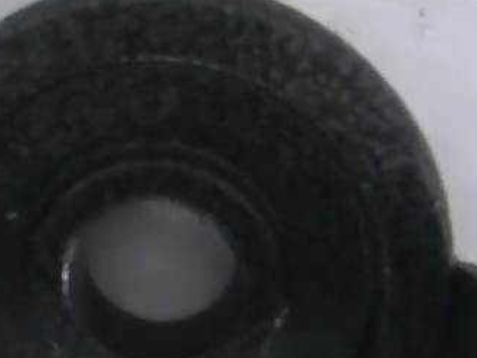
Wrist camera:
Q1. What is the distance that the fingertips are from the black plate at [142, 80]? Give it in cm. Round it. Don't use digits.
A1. Four centimetres

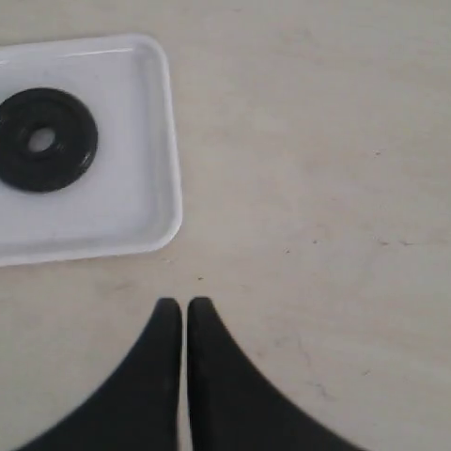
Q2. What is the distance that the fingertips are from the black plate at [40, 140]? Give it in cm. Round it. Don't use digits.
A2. Thirty centimetres

